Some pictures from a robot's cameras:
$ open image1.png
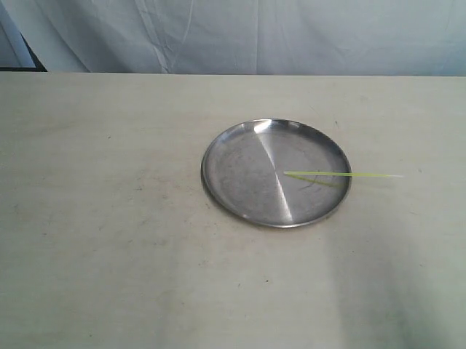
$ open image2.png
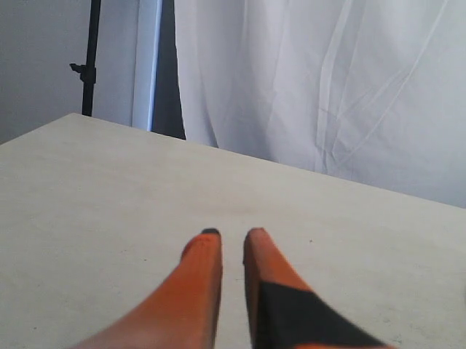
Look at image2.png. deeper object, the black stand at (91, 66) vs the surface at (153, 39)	the surface at (153, 39)
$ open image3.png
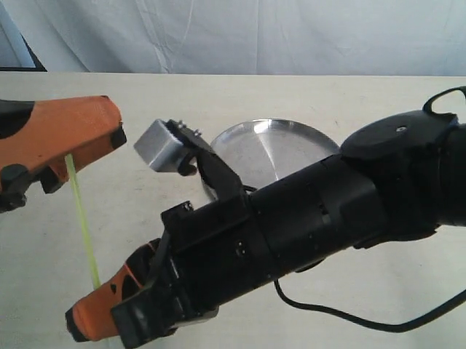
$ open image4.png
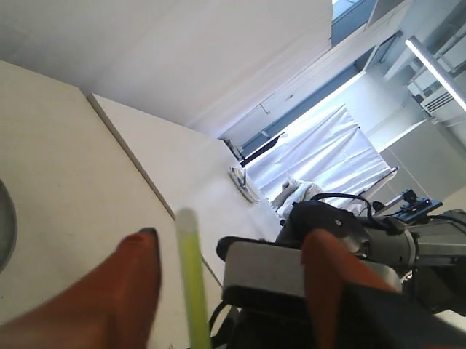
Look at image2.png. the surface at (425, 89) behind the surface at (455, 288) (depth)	22.0 cm
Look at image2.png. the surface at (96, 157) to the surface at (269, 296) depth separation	44.2 cm
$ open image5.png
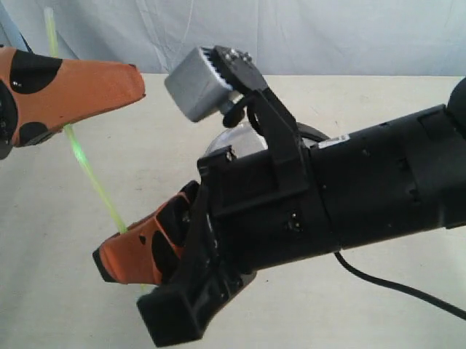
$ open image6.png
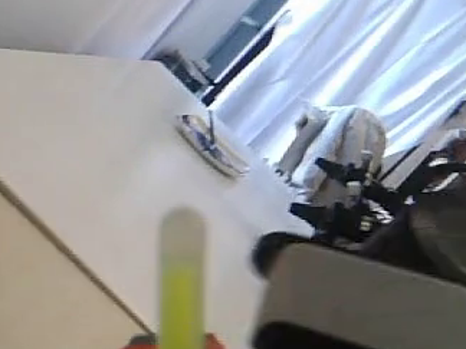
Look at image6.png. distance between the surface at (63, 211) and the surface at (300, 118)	187.4 cm
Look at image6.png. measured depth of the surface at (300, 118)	269.6 cm
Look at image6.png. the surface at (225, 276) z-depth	116.5 cm
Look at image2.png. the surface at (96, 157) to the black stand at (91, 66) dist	21.0 cm
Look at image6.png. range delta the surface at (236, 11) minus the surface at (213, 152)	201.5 cm
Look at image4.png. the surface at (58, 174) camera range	58.7 cm
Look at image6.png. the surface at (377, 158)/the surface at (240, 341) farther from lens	the surface at (377, 158)
